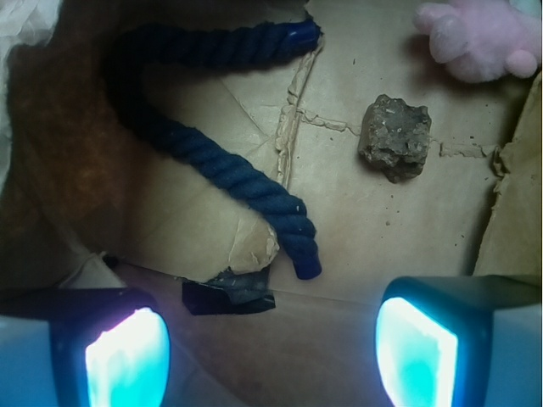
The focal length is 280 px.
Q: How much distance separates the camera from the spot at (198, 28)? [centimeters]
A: Maybe 14.5 cm.
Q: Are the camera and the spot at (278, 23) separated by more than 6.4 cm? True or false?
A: true
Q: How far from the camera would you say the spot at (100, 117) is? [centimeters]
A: About 14.3 cm from the camera.
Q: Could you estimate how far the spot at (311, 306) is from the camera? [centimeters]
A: The camera is 15.0 cm from the spot at (311, 306).
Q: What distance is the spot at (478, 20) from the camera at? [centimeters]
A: Close to 10.4 cm.
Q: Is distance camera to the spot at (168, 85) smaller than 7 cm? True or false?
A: false
